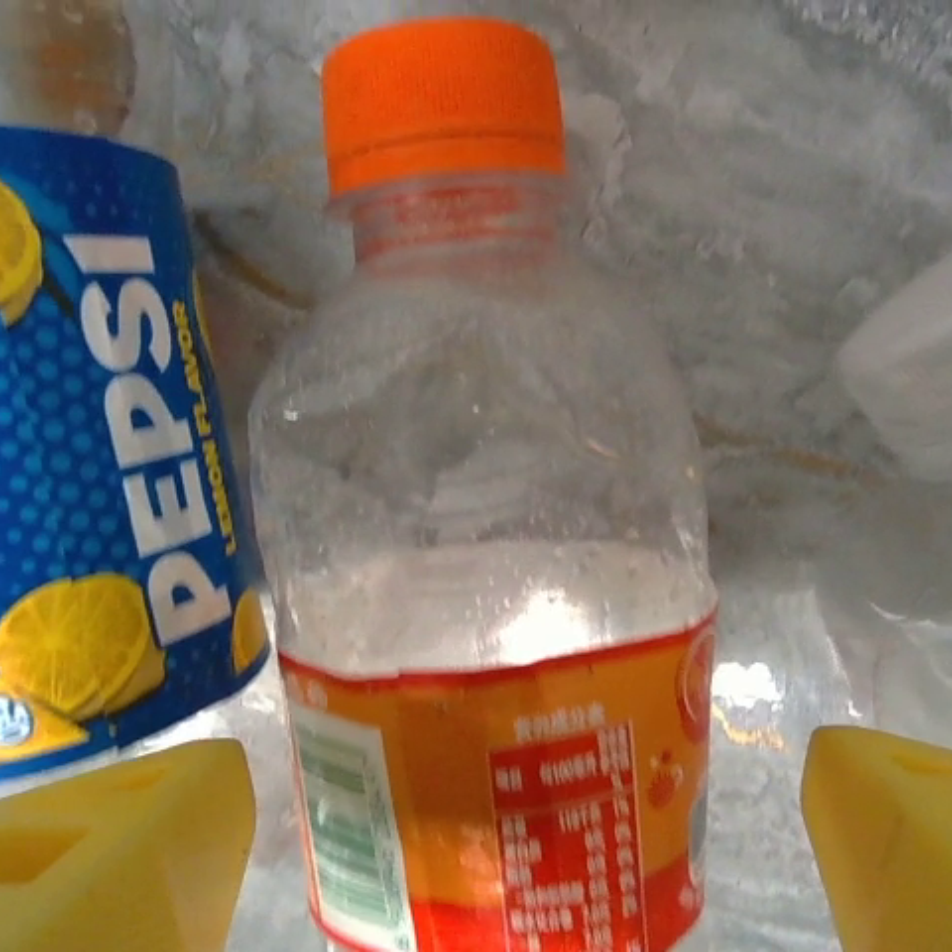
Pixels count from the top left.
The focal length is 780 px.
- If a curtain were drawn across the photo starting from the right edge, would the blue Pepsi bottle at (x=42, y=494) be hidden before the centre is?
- No.
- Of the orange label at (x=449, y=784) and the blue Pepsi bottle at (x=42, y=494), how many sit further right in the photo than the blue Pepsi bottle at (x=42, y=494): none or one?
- One.
